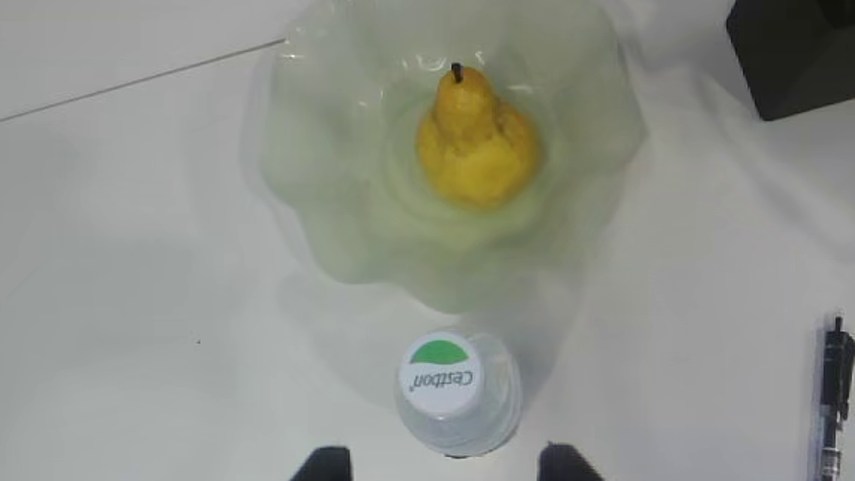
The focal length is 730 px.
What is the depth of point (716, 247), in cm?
44.4
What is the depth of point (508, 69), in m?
0.472
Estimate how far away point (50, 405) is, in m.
0.474
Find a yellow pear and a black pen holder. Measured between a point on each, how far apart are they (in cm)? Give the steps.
Yellow pear: pixel (479, 147), depth ≈ 40.3 cm
Black pen holder: pixel (818, 38), depth ≈ 36.9 cm
Difference across the image ≈ 17.3 cm
Depth difference = 40.3 − 36.9 = 3.4 cm
Distance = √(difference across the image² + depth difference²) = √(17.3² + 3.4²) = 17.6 cm
